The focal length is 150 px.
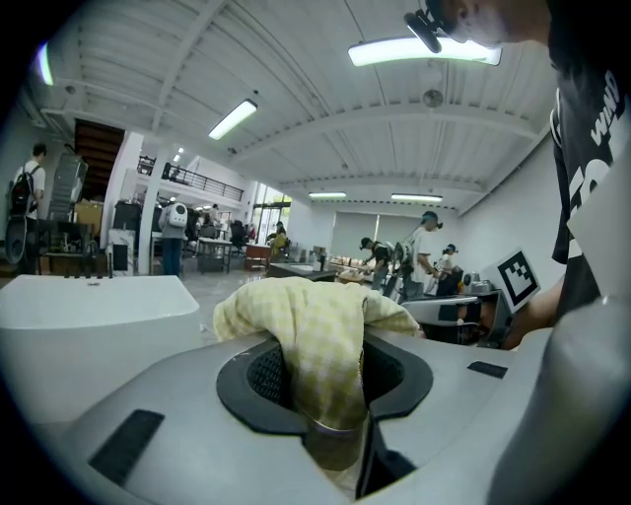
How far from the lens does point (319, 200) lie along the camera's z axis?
4.944m

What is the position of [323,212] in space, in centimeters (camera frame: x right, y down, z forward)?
(12.7, -128.0, 482.0)

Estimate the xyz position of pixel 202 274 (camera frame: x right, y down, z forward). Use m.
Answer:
(-2.533, 0.504, 2.722)

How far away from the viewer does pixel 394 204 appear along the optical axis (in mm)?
4163

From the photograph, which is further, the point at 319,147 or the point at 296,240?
the point at 296,240

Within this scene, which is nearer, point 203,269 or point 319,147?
point 319,147

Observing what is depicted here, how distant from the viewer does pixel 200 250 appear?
296.2 centimetres

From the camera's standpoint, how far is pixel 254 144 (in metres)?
2.521

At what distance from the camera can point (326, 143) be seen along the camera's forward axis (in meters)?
2.362

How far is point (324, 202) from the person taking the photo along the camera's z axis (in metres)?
4.815

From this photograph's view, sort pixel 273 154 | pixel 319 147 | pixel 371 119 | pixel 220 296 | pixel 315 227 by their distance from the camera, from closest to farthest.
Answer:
pixel 371 119
pixel 220 296
pixel 319 147
pixel 273 154
pixel 315 227

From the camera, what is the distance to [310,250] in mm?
4961

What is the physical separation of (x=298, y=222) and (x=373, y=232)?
99.82 inches

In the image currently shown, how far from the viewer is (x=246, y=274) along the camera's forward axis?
11.497 ft

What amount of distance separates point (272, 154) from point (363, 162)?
6.449ft

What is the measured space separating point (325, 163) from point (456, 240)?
4304mm

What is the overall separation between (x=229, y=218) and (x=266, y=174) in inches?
80.35
